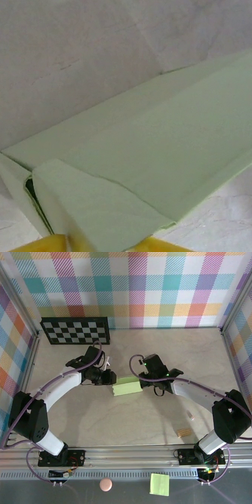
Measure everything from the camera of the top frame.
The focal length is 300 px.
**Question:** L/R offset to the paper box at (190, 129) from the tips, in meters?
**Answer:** 0.036 meters right

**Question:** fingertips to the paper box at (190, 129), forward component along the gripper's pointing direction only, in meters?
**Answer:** ~0.036 meters

